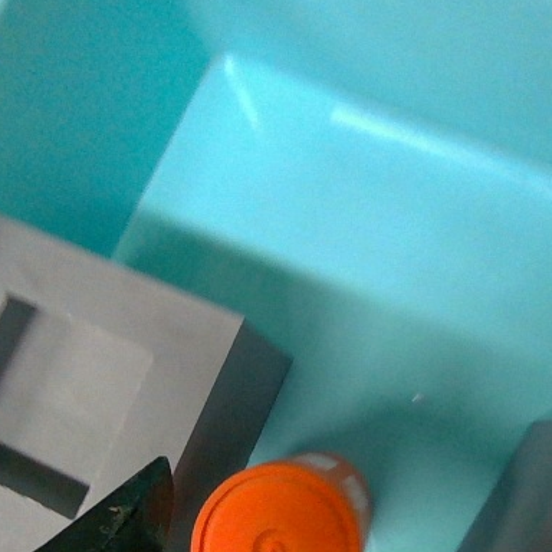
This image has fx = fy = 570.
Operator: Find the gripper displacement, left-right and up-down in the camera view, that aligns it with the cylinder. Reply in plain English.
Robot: Shift it 2.6 centimetres to the left and 5.1 centimetres down.
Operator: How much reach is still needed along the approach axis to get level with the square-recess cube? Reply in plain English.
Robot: 6.6 centimetres in the pointing direction.
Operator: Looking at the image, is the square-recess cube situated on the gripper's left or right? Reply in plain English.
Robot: That's left.
